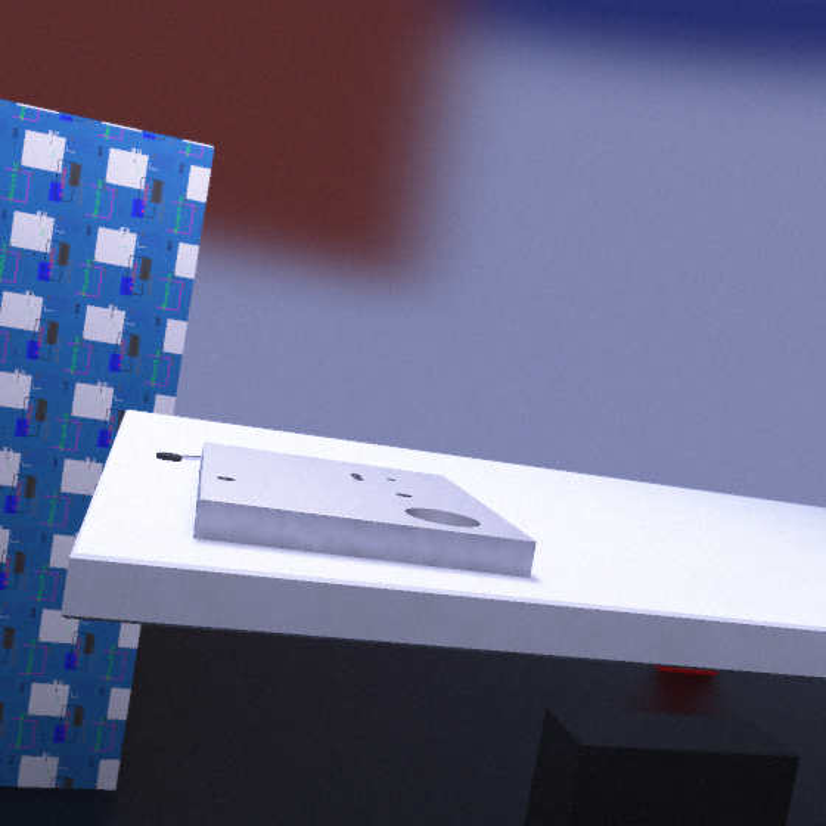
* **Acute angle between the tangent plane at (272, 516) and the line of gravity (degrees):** 0 degrees
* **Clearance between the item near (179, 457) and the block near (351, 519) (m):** 0.03 m
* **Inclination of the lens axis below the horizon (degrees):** 4 degrees
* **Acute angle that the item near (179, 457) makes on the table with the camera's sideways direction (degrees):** 34 degrees
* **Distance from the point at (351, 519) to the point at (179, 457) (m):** 0.26 m
